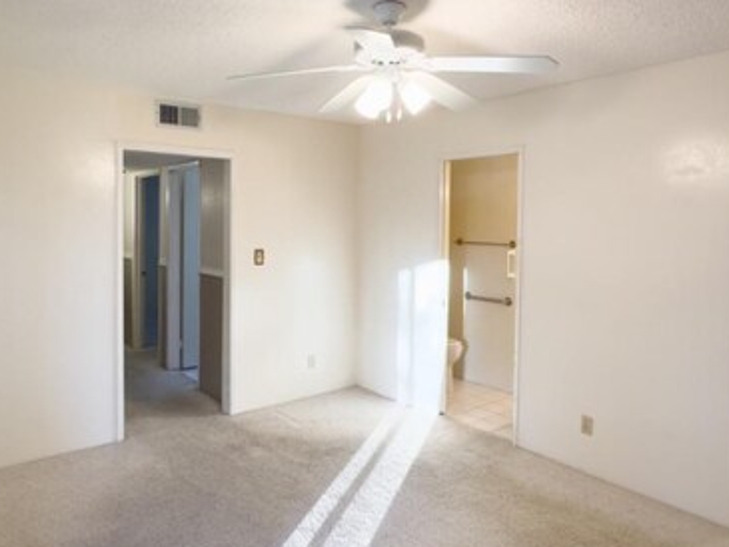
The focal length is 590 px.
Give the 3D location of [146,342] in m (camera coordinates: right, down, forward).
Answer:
(-2.47, 0.77, 6.82)

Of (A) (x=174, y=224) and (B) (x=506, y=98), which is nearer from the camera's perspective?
(B) (x=506, y=98)

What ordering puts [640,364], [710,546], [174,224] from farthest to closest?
1. [174,224]
2. [640,364]
3. [710,546]

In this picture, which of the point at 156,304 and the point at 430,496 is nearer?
the point at 430,496

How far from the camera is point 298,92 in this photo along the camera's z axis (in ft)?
12.8

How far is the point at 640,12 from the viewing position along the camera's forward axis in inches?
94.4

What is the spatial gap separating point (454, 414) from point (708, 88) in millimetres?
2825

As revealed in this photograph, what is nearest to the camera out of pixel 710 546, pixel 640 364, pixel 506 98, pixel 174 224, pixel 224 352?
pixel 710 546

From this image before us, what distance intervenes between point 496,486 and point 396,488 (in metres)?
0.57

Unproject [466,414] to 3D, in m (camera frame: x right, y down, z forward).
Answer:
(0.79, 1.09, 4.63)

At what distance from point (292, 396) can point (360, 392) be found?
60 cm

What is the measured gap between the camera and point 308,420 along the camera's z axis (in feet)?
14.5

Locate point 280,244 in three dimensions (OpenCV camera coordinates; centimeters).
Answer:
(-66, -23, 469)

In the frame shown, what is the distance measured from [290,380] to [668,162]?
3171mm

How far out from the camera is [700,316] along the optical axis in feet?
9.90

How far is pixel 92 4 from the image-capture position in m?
2.42

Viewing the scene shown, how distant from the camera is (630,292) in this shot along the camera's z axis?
3294 millimetres

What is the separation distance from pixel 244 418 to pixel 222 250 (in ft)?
4.18

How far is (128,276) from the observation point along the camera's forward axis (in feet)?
22.5

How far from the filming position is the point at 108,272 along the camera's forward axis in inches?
154

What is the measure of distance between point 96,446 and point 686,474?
3.50 metres

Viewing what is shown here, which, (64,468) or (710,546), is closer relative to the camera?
(710,546)

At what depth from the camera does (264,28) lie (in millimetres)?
2648
